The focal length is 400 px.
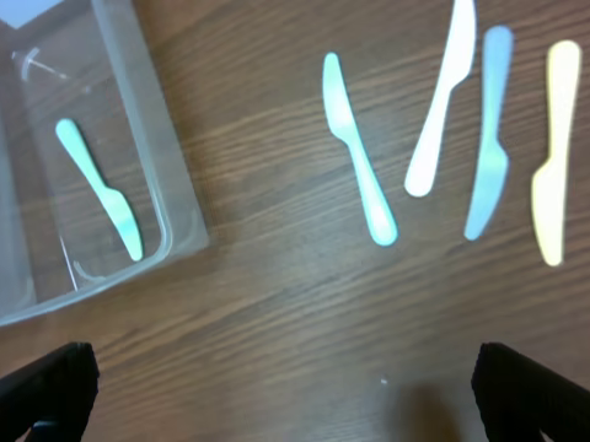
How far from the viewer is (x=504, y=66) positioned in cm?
32.7

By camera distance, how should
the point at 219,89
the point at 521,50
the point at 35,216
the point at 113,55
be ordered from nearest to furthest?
the point at 113,55 < the point at 521,50 < the point at 219,89 < the point at 35,216

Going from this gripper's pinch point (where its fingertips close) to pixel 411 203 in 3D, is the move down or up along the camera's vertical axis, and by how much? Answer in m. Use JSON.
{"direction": "up", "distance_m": 0.049}

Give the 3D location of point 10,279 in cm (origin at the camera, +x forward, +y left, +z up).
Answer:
(36.2, 26.8, -5.5)

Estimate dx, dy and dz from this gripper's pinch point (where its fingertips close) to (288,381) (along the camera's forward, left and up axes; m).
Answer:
(0.256, 0.002, -0.107)

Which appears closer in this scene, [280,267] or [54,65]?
[280,267]

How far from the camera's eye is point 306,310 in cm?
35.1

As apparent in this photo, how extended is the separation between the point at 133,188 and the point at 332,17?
0.251 m

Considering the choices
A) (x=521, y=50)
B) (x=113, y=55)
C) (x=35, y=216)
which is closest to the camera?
(x=113, y=55)

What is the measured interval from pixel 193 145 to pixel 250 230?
101 mm

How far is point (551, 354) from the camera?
30.8 cm

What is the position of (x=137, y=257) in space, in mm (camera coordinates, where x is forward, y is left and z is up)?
(385, 155, -36)

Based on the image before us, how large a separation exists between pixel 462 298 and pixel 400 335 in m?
0.058

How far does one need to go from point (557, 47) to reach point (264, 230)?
0.280 m

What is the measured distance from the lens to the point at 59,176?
41.6cm

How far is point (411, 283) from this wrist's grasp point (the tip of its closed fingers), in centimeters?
25.9

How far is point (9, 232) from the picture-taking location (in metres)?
0.414

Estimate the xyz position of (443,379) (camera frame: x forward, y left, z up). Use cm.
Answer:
(32.4, -11.9, -12.8)

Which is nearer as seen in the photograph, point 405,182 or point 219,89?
point 405,182

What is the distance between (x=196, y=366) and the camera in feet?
1.216

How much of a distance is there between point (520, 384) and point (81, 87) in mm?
469

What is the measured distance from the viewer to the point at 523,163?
12.61 inches

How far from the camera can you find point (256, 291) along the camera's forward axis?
0.362m

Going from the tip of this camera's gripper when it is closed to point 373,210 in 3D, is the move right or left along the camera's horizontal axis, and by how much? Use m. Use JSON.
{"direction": "right", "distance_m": 0.070}

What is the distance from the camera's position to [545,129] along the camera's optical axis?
31.8 cm

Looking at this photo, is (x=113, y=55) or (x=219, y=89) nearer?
(x=113, y=55)

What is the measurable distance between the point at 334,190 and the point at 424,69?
0.418ft
